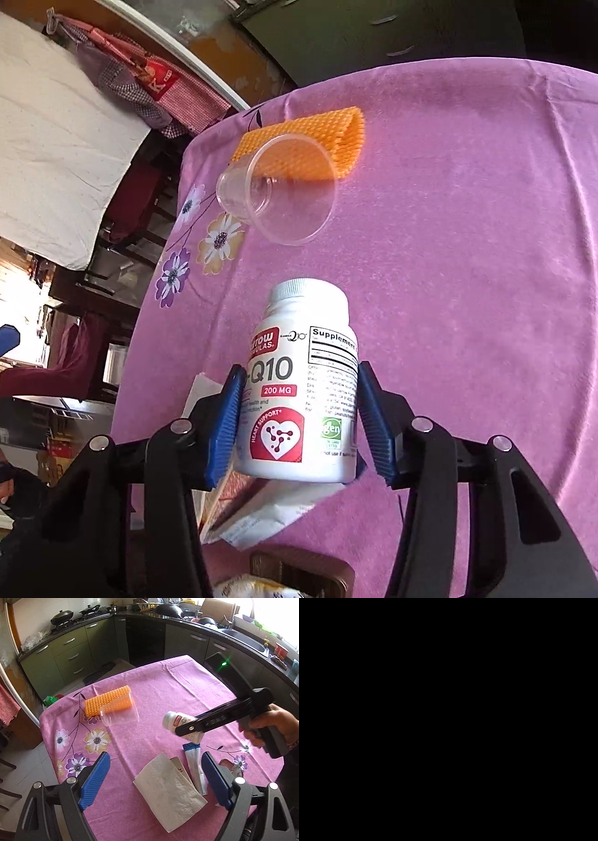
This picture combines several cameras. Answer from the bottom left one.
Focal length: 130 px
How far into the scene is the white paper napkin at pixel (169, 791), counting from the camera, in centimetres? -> 20.4 centimetres.
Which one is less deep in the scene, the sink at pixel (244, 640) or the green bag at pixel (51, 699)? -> The sink.
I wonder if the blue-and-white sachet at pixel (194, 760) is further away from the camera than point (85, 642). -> No.
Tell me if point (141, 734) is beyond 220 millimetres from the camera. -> Yes.
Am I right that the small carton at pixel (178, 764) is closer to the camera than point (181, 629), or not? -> Yes.
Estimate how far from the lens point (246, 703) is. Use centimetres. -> 14.2 centimetres.
